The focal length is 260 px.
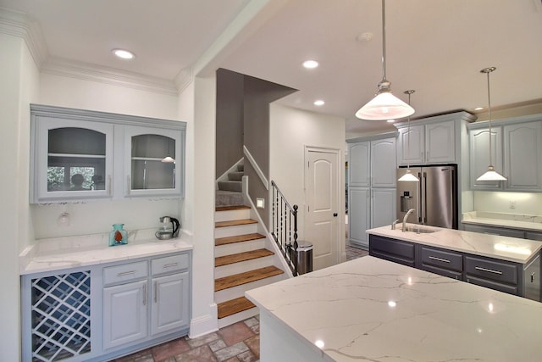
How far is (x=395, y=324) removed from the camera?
1.15m

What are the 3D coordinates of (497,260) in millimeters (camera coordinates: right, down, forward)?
(1932, 679, 2195)

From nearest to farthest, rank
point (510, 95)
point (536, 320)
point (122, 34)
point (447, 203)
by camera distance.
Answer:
point (536, 320), point (122, 34), point (510, 95), point (447, 203)

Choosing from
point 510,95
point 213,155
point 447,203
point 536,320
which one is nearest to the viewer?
point 536,320

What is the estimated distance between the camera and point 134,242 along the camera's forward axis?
8.91 ft

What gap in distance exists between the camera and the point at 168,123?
2.62 meters

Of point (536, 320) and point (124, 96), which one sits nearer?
point (536, 320)

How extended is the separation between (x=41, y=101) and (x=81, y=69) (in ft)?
1.51

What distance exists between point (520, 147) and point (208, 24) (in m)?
4.50

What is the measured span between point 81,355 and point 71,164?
62.6 inches

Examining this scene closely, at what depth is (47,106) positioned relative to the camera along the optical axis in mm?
2102

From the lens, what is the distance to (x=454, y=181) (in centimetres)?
411

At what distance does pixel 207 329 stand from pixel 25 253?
5.46 ft

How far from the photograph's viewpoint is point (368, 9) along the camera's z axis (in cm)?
172

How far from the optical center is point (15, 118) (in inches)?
72.4

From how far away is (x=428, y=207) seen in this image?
4301mm

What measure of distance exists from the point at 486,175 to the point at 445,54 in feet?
4.53

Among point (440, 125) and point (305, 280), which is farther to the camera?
point (440, 125)

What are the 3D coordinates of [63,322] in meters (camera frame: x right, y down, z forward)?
(-1.65, 1.13, 2.06)

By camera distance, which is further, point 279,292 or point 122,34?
point 122,34

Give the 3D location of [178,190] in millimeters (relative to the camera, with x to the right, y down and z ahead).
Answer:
(-979, 98, 2719)

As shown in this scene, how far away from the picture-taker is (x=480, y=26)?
1.91 metres

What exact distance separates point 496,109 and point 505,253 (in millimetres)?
3139
